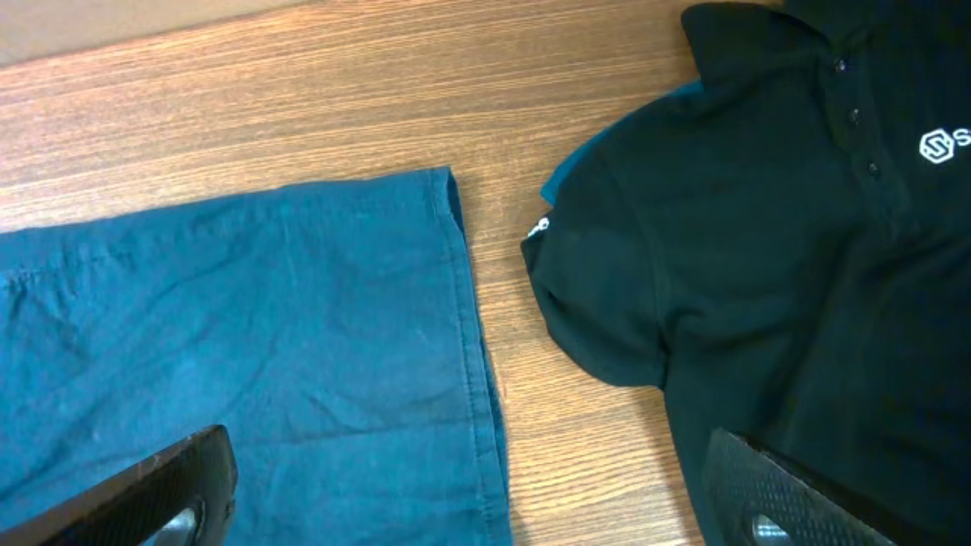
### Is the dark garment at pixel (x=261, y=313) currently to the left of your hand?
Yep.

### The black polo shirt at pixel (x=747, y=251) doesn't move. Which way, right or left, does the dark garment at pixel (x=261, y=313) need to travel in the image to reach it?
Right.

